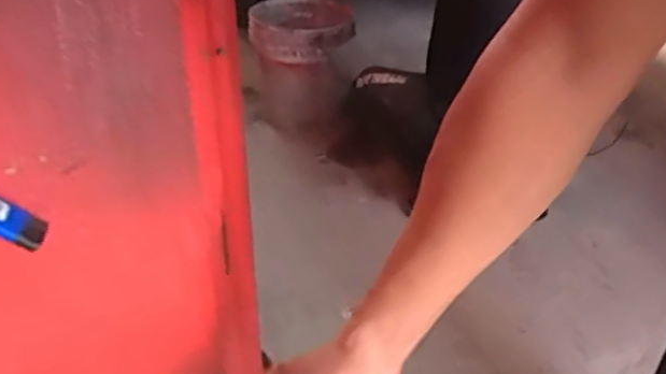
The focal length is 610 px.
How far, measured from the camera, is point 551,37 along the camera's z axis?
323 millimetres

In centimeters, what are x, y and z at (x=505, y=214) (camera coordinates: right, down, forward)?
(11.5, 1.8, 39.4)

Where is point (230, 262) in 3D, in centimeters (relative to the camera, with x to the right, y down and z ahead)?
(-9.8, 7.5, 62.8)

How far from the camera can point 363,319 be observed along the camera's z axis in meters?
0.424

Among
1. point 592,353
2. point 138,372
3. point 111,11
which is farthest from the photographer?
point 592,353

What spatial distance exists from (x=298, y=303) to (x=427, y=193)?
1069 millimetres

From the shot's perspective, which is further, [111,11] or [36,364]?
[36,364]

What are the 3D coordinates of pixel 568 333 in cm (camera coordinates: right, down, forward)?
(44.8, 28.0, 111.0)

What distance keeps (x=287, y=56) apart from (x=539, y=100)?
4.294 ft

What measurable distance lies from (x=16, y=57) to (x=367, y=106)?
4.465 feet

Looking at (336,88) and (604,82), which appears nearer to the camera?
(604,82)

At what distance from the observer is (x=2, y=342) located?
1.491 ft

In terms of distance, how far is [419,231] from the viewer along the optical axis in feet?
1.347

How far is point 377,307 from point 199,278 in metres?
0.170

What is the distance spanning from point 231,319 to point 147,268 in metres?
0.184

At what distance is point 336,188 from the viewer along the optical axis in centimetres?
153.1

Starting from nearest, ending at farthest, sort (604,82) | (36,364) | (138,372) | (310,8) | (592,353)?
(604,82) < (36,364) < (138,372) < (592,353) < (310,8)

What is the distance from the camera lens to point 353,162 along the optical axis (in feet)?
5.948

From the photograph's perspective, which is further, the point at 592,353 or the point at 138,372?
the point at 592,353

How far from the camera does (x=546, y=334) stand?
1.107 metres

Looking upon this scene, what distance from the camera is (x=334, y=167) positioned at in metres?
1.621

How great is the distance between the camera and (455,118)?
383 millimetres

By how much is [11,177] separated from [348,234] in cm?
113.7
